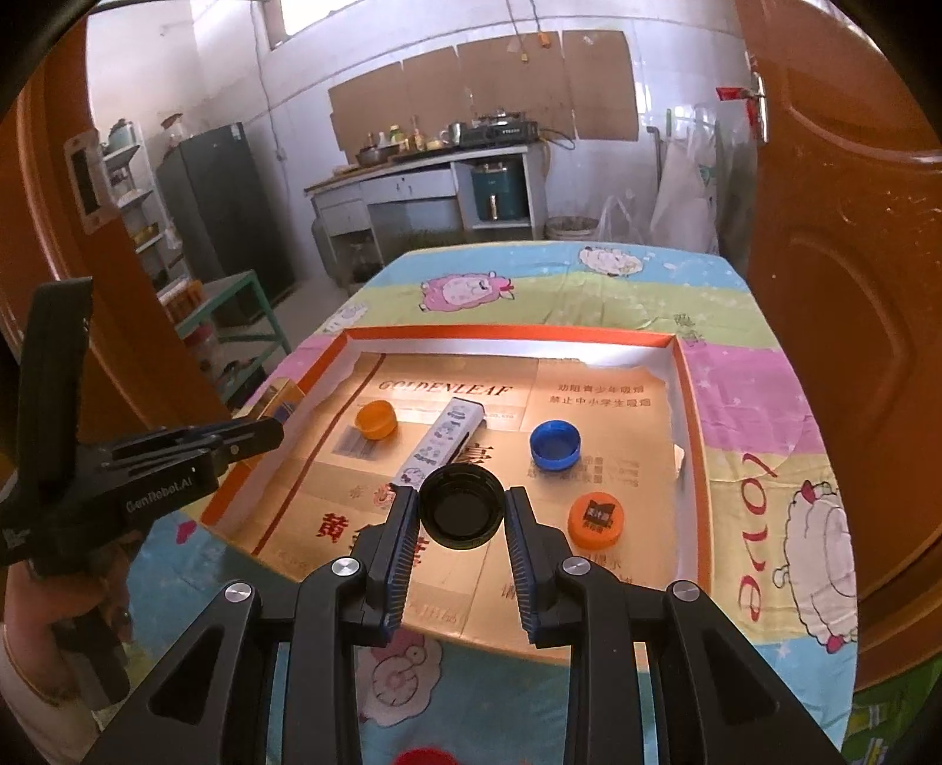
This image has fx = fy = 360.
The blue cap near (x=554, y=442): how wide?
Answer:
roughly 3.0 cm
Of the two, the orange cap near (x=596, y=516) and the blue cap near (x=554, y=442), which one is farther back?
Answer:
the blue cap
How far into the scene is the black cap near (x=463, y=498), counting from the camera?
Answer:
roughly 12.2 cm
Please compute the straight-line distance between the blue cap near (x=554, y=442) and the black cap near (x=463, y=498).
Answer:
roughly 11.0 cm
